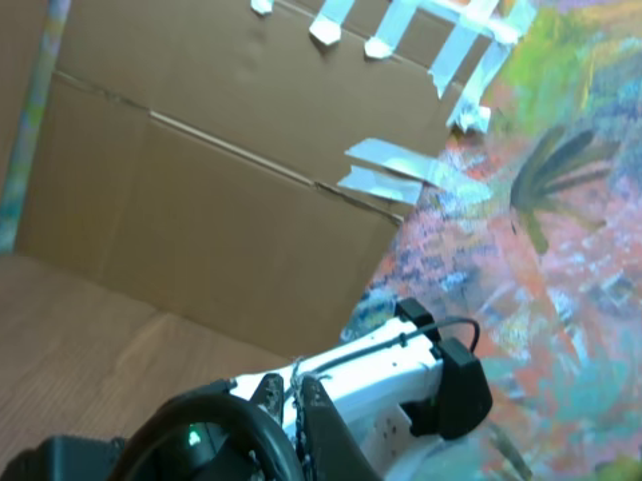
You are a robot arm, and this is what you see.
> Less than 50 centimetres between the lens and point (593, 83)? Answer yes or no.
no
> What's the range from the camera to point (190, 313)? Answer in cm. Number only.
105.5
> Estimate how far point (60, 174) lies from point (38, 397) in the physical scene. Answer in cm. Number only.
49.5
> Tell me the distance from the viewpoint to point (38, 397). Answer in cm. Number only.
68.3
> Measure how much further back point (60, 174) is relative to point (0, 421). Answer in cm. Number only.
32.0
> How far into the scene is point (495, 345), counting from the camera? Answer in cm. Number only.
110.5
